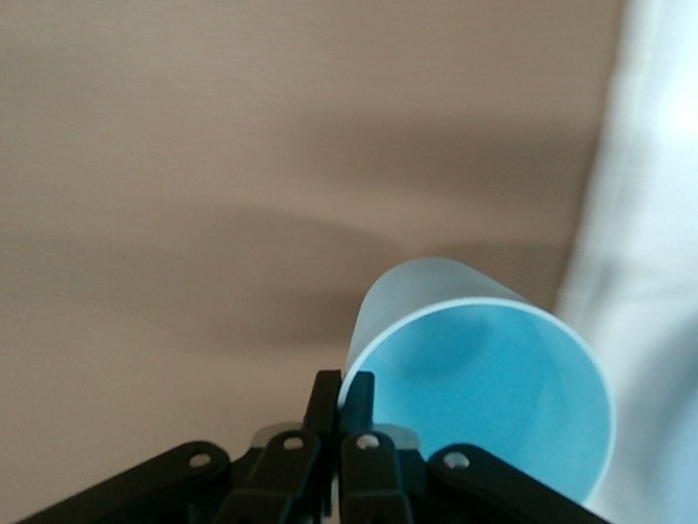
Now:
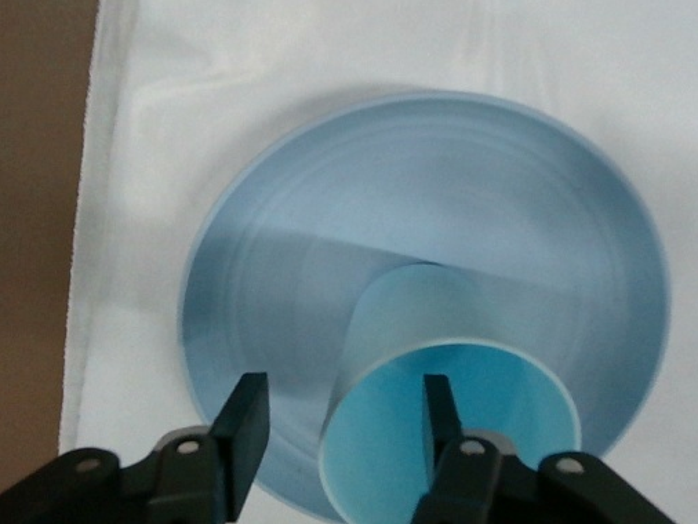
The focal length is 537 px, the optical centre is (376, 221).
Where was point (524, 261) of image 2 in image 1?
out of view
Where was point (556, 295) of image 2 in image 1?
out of view
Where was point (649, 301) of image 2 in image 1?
out of view
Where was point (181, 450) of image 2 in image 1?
on the gripper
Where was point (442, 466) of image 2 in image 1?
on the gripper
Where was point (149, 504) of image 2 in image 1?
on the gripper
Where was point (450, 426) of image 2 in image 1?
on the gripper
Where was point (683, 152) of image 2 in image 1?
out of view
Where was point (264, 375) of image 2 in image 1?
on the gripper
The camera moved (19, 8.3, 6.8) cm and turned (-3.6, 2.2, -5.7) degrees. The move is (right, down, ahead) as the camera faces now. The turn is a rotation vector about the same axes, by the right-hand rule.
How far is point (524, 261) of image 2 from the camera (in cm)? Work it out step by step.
Match in image 1: out of view, so can't triangulate
Estimated depth: about 22.4 cm
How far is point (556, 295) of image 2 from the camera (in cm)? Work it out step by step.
Match in image 1: out of view, so can't triangulate
Estimated depth: about 22.8 cm
